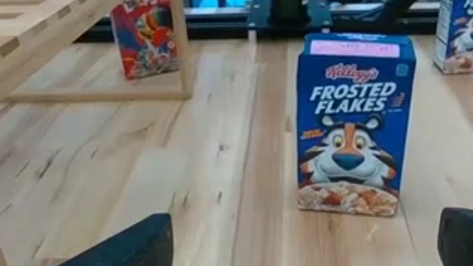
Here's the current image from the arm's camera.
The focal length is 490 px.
**Seen from the wrist camera, is moving the red cereal box at (143, 11) toward the blue cereal box at (355, 67) a move to the right or to the left?
A) right
B) left**
A) right

**In this photo, which way must the blue cereal box at (355, 67) travel vertically to reach the red cereal box at (143, 11): up or down?
A) up
B) down**
A) up

**Quick check: is the blue cereal box at (355, 67) less than 0.035 m wide?
A) Yes
B) No**
B) No

**Would a robot that picked up the red cereal box at (143, 11) and carried it to the blue cereal box at (355, 67) need to move it farther from the camera or closer to the camera?
A) closer
B) farther**
A) closer

